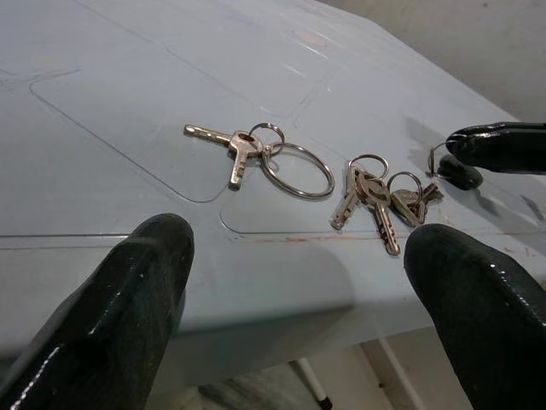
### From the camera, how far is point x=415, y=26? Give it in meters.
I'd say 0.891 m.

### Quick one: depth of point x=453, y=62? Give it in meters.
About 0.875 m from the camera.

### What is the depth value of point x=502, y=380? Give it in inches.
2.6 in, roughly.

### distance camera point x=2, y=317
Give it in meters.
It's roughly 0.081 m from the lens.

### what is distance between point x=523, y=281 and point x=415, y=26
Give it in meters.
I'd say 0.998 m.

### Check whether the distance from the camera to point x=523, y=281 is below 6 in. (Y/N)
Y

